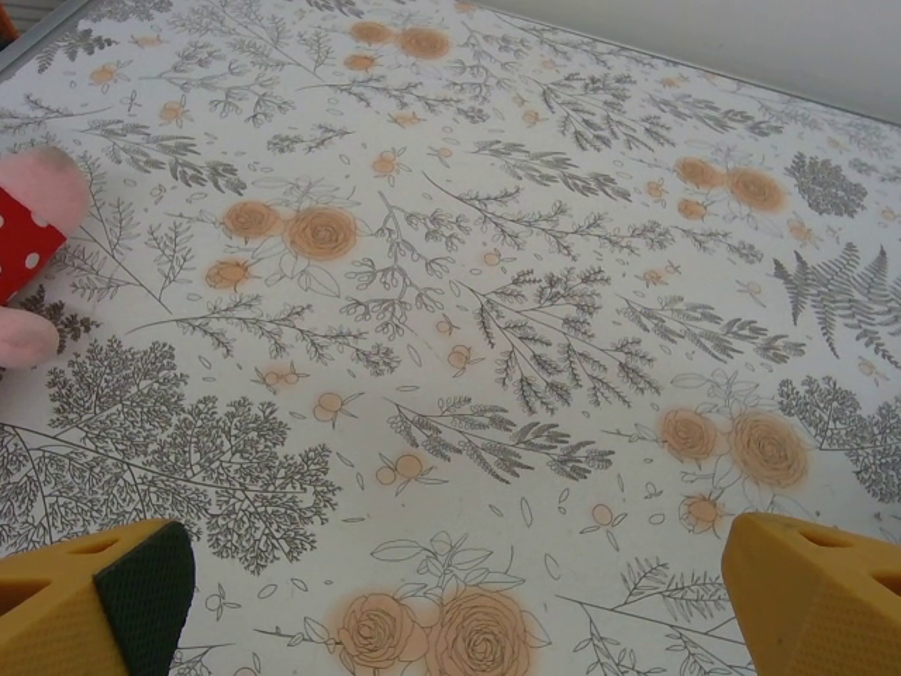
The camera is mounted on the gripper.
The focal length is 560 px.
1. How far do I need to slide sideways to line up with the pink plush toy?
left: 184 mm
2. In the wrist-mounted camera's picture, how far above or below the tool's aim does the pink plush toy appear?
up: 23 mm
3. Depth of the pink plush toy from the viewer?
about 248 mm
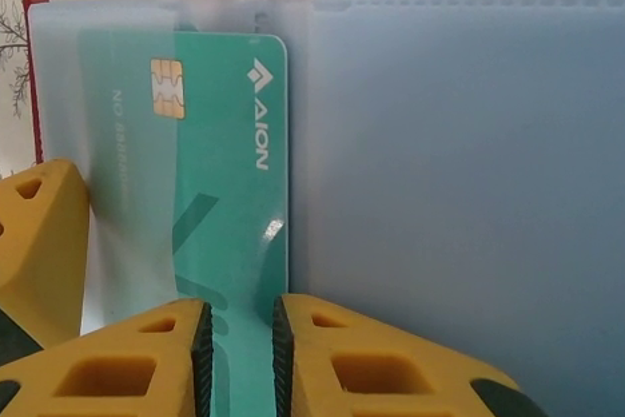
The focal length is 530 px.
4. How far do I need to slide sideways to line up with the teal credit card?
left: 11 mm
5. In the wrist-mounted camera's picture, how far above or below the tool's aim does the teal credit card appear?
up: 32 mm
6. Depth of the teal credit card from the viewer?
about 101 mm
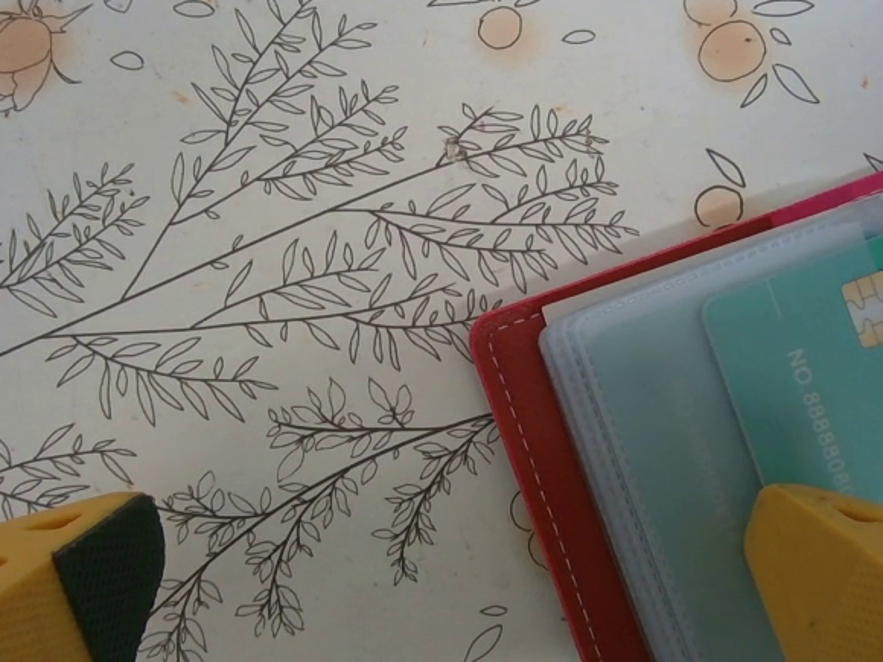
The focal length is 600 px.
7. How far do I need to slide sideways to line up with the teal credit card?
right: 59 mm
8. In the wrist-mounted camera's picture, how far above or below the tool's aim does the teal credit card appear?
up: 24 mm
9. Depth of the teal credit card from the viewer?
about 95 mm
